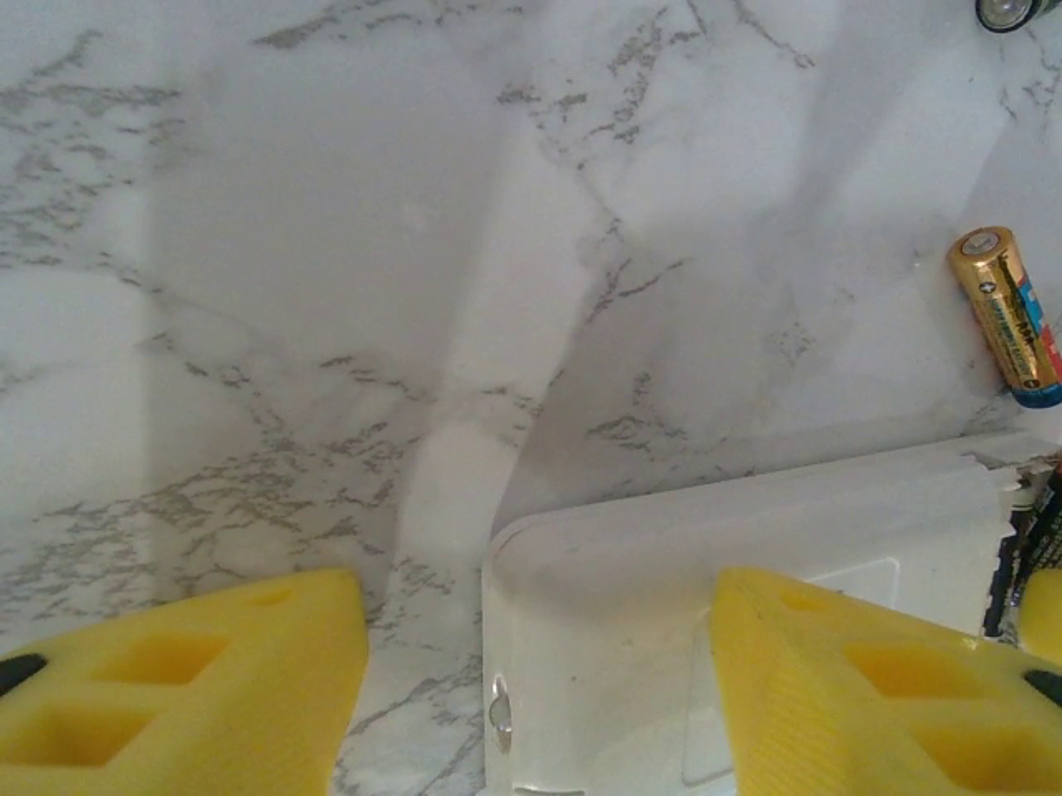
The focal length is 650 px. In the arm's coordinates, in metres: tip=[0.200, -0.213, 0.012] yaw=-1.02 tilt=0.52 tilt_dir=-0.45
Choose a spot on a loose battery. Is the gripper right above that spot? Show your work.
Loose battery: pixel (1008, 317)
Where the gripper would land: (535, 597)
Offset right in the picture ≈ 0.096 m
Offset up in the picture ≈ 0.037 m
Picture right, in the arm's axes = (cos(yaw), sin(yaw)) = (cos(-1.02), sin(-1.02)) = (0.523, -0.852)
Picture up, in the arm's axes = (-sin(yaw), cos(yaw)) = (0.852, 0.523)
Move = offset right × picture right + offset up × picture up = 0.096 × (0.523, -0.852) + 0.037 × (0.852, 0.523) = (0.082, -0.062) m
Goal = tip + move = (0.200, -0.213) + (0.082, -0.062) = (0.282, -0.275) m
Length of the move = √(0.082² + (-0.062)²) = 0.103 m
Lined up (within 0.02 m)? 0.103 ≥ 0.02, so no
